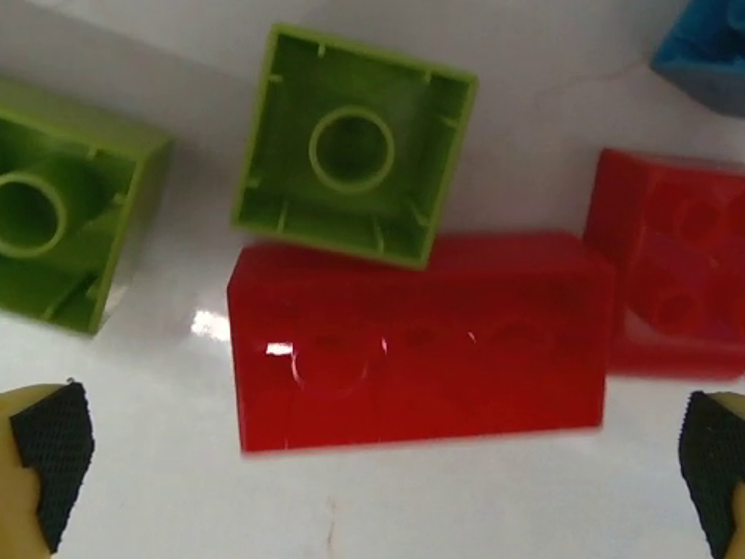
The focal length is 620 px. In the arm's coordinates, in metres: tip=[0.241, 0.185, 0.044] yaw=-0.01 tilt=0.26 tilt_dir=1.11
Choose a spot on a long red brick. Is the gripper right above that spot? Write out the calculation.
Long red brick: at (420, 340)
Where the gripper would land: (380, 392)
Error right in the picture ≈ 0.006 m
Error up in the picture ≈ 0.009 m
Picture right, in the arm's axes = (cos(yaw), sin(yaw)) = (cos(-0.01), sin(-0.01)) = (1.000, -0.010)
Picture up, in the arm's axes = (-sin(yaw), cos(yaw)) = (0.010, 1.000)
Move = error right · picture right + error up · picture up = 0.006 · (1.000, -0.010) + 0.009 · (0.010, 1.000) = (0.006, 0.009) m
Goal = tip + move = (0.241, 0.185) + (0.006, 0.009) = (0.247, 0.194) m
Length of the move = √(0.006² + 0.009²) = 0.011 m
Lined up (within 0.02 m)? 0.011 < 0.02, so yes
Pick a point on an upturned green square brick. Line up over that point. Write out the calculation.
Upturned green square brick: at (354, 143)
Where the gripper would land: (380, 392)
Error right in the picture ≈ -0.003 m
Error up in the picture ≈ 0.039 m
Picture right, in the arm's axes = (cos(yaw), sin(yaw)) = (cos(-0.01), sin(-0.01)) = (1.000, -0.010)
Picture up, in the arm's axes = (-sin(yaw), cos(yaw)) = (0.010, 1.000)
Move = error right · picture right + error up · picture up = -0.003 · (1.000, -0.010) + 0.039 · (0.010, 1.000) = (-0.003, 0.039) m
Goal = tip + move = (0.241, 0.185) + (-0.003, 0.039) = (0.238, 0.224) m
Length of the move = √((-0.003)² + 0.039²) = 0.039 m
Lined up to begin with (within 0.02 m)? 0.039 ≥ 0.02, so no
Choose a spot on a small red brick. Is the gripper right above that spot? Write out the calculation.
Small red brick: at (701, 285)
Where the gripper would land: (380, 392)
Error right in the picture ≈ 0.057 m
Error up in the picture ≈ 0.015 m
Picture right, in the arm's axes = (cos(yaw), sin(yaw)) = (cos(-0.01), sin(-0.01)) = (1.000, -0.010)
Picture up, in the arm's axes = (-sin(yaw), cos(yaw)) = (0.010, 1.000)
Move = error right · picture right + error up · picture up = 0.057 · (1.000, -0.010) + 0.015 · (0.010, 1.000) = (0.057, 0.014) m
Goal = tip + move = (0.241, 0.185) + (0.057, 0.014) = (0.298, 0.199) m
Length of the move = √(0.057² + 0.014²) = 0.059 m
Lined up (within 0.02 m)? 0.059 ≥ 0.02, so no
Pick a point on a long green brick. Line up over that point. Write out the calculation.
Long green brick: at (5, 207)
Where the gripper would land: (380, 392)
Error right in the picture ≈ -0.058 m
Error up in the picture ≈ 0.030 m
Picture right, in the arm's axes = (cos(yaw), sin(yaw)) = (cos(-0.01), sin(-0.01)) = (1.000, -0.010)
Picture up, in the arm's axes = (-sin(yaw), cos(yaw)) = (0.010, 1.000)
Move = error right · picture right + error up · picture up = -0.058 · (1.000, -0.010) + 0.030 · (0.010, 1.000) = (-0.058, 0.031) m
Goal = tip + move = (0.241, 0.185) + (-0.058, 0.031) = (0.183, 0.216) m
Length of the move = √((-0.058)² + 0.031²) = 0.066 m
Lined up to begin with (within 0.02 m)? 0.066 ≥ 0.02, so no
